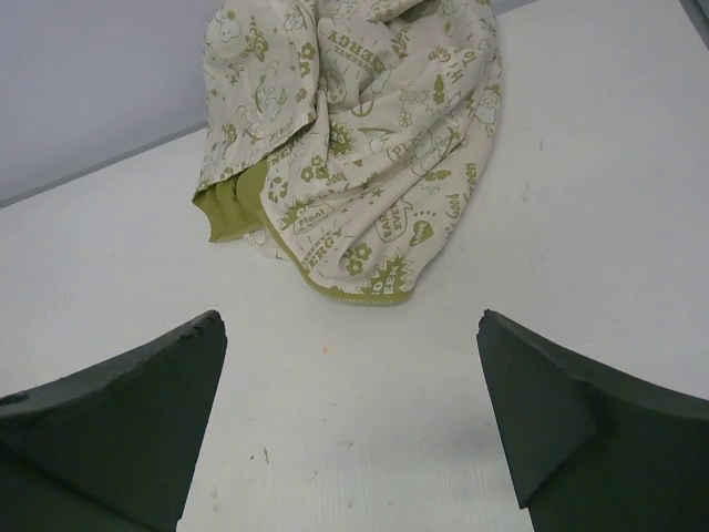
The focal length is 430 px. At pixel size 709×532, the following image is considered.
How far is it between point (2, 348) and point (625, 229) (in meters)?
0.826

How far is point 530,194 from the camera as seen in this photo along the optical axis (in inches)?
16.41

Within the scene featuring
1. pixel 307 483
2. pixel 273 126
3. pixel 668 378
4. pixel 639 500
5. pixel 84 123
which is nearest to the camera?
pixel 639 500

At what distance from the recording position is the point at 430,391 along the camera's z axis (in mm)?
386

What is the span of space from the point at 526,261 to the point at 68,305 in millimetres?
619

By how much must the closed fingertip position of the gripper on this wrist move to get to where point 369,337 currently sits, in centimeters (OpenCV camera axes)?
(1.5, 5.0, 27.8)

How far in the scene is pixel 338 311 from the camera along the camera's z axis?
45.0 centimetres

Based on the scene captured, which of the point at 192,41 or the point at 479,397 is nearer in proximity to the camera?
the point at 479,397

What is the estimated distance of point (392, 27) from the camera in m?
0.463

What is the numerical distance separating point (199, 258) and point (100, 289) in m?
0.174

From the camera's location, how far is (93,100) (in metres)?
0.612

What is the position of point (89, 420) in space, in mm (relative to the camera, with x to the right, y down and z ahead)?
(-45, 26, 73)

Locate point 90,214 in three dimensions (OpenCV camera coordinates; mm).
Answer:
(-423, -87, 680)

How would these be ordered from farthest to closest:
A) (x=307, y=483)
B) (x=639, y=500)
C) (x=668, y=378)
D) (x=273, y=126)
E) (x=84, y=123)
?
1. (x=84, y=123)
2. (x=273, y=126)
3. (x=307, y=483)
4. (x=668, y=378)
5. (x=639, y=500)

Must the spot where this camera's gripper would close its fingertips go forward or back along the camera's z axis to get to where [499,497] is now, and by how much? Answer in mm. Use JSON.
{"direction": "forward", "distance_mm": 188}

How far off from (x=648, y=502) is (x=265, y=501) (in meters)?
0.408

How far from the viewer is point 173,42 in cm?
53.9

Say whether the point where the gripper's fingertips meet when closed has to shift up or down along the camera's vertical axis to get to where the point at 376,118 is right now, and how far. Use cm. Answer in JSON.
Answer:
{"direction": "up", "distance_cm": 16.6}

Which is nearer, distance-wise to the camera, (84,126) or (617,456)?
(617,456)

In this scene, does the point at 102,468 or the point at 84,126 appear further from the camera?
the point at 84,126

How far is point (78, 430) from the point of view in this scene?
70 mm

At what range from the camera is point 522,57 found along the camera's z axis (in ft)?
1.573

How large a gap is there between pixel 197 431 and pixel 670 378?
34.8 cm

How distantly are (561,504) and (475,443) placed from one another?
0.945 ft

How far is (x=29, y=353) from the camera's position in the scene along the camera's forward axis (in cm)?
61.4

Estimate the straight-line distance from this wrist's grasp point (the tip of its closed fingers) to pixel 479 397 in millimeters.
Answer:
261

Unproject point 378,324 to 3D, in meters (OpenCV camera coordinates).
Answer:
(0.022, 0.054, 0.428)
